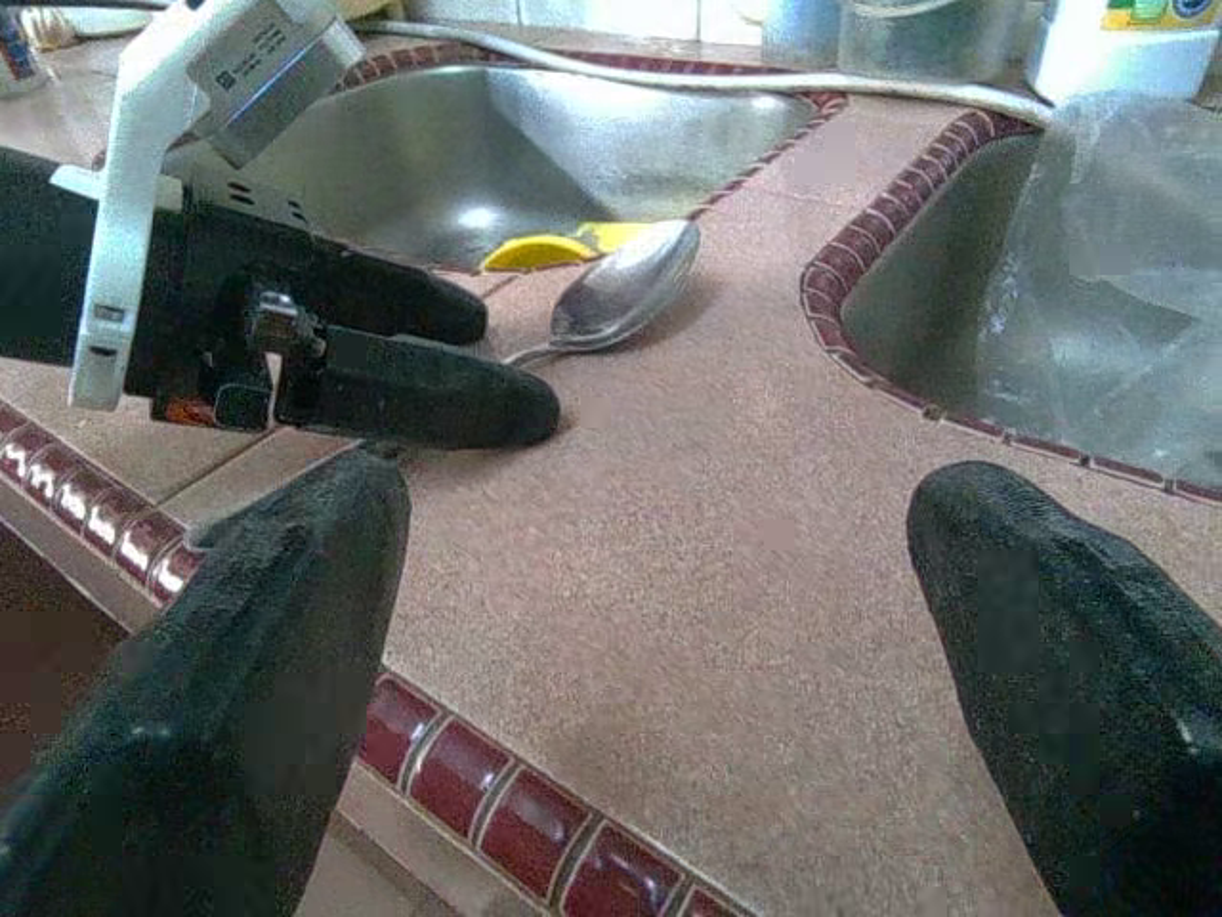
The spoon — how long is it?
71 mm

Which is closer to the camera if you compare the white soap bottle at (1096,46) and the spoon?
the spoon

